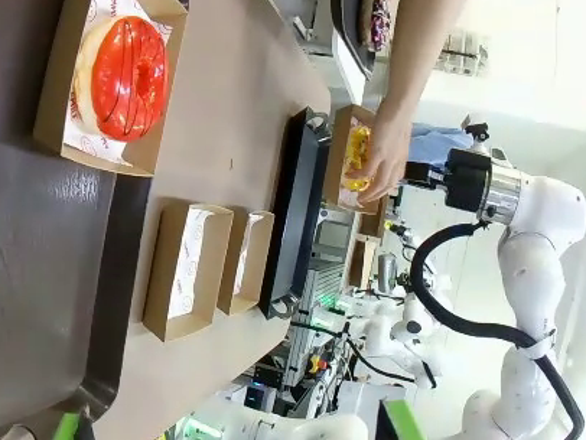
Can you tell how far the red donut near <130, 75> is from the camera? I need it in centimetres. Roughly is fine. 35 cm
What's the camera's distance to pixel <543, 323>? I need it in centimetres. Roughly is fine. 73 cm
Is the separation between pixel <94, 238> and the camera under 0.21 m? nope
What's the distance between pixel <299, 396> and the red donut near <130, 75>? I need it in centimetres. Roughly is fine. 266 cm
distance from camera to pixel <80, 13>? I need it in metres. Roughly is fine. 0.29 m
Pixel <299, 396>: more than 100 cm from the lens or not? yep
